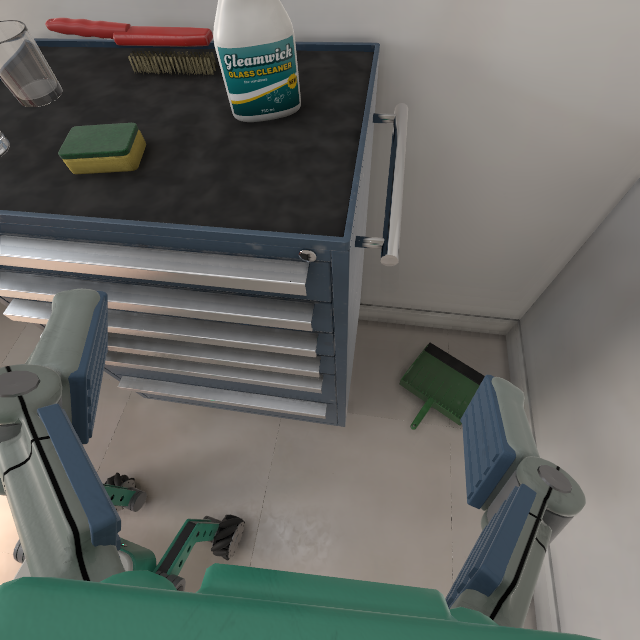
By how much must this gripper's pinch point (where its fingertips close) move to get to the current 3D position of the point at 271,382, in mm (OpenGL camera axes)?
(-97, -118, -643)

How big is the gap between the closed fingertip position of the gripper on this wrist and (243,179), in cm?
42.2

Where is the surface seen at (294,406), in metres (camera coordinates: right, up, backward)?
(-0.067, -0.226, -0.950)

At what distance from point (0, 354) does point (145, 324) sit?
1312mm

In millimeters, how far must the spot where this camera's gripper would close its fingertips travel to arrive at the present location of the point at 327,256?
320

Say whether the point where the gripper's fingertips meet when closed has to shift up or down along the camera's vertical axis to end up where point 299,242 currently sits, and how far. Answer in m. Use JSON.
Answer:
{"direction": "up", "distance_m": 0.104}

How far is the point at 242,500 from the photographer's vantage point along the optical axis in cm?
116.1

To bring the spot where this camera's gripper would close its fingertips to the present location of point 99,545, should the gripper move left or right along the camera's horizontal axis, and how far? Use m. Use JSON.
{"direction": "left", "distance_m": 0.028}

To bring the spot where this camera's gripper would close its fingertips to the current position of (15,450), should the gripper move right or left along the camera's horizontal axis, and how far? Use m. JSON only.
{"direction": "left", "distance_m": 0.050}

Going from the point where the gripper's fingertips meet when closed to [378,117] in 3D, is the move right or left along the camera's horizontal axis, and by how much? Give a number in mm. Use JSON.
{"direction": "right", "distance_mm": 112}

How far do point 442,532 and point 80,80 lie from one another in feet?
4.578

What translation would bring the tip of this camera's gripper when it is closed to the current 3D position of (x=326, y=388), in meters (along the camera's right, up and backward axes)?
(0.021, -0.145, -0.719)

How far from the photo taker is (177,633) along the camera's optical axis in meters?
0.034

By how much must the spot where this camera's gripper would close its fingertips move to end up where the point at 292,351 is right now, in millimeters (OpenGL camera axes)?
(-40, -38, -480)

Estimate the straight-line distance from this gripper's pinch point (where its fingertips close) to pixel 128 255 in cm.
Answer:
43.2

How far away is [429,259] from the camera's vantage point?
44.01 inches

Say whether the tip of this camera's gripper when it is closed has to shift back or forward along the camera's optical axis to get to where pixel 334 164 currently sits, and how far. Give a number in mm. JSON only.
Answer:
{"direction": "forward", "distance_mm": 363}

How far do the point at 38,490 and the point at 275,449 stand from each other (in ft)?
4.096

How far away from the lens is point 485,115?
28.60 inches

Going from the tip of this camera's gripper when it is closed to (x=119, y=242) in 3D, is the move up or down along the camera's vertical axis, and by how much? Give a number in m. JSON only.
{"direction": "up", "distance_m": 0.116}
